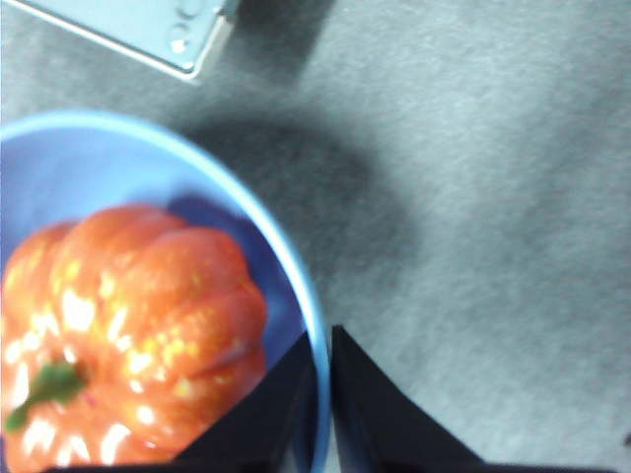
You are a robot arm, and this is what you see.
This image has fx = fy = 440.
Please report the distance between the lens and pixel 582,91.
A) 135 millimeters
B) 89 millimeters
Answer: A) 135 millimeters
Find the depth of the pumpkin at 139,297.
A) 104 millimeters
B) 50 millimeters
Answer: A) 104 millimeters
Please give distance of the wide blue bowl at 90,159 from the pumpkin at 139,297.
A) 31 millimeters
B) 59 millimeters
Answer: B) 59 millimeters
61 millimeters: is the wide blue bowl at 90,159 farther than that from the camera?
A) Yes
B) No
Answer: A) Yes
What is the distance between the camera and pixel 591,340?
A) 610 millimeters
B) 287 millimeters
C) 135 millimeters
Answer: C) 135 millimeters
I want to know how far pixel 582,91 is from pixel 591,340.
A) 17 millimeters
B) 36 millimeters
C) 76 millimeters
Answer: C) 76 millimeters
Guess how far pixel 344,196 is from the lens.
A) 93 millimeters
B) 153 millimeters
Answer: B) 153 millimeters
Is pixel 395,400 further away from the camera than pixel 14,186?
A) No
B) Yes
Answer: A) No
